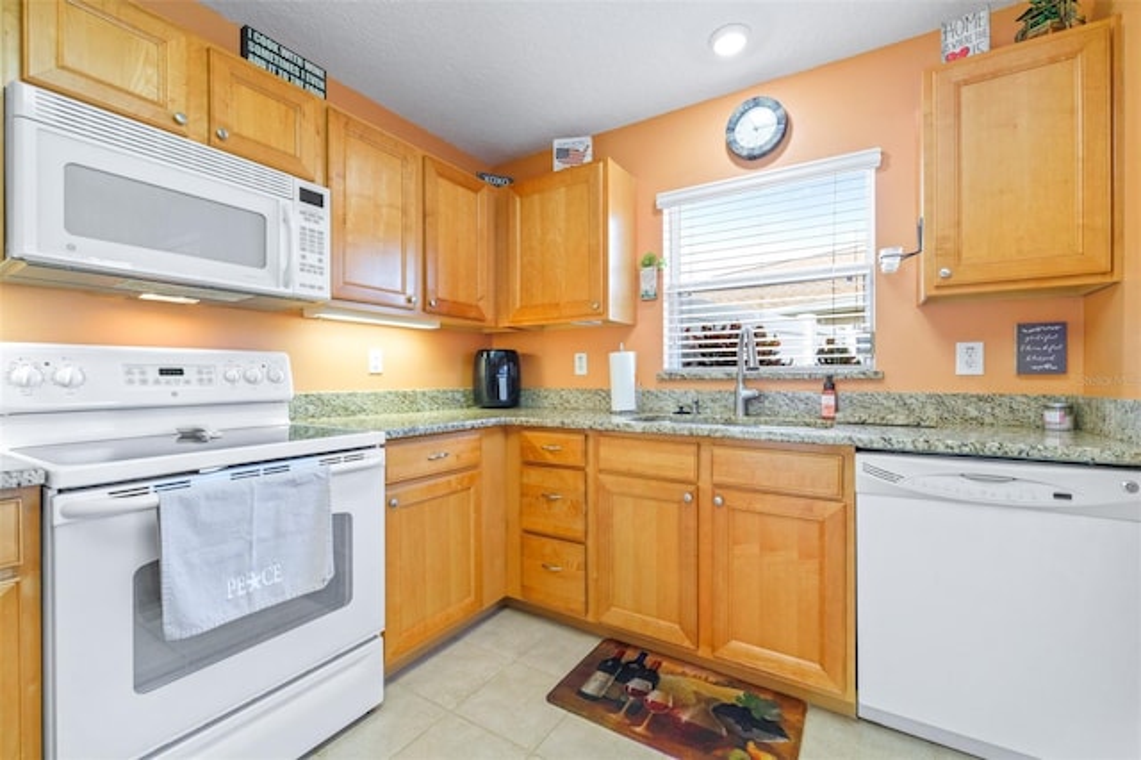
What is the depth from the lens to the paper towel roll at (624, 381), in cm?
243.4
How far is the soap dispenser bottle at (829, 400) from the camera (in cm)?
199.3
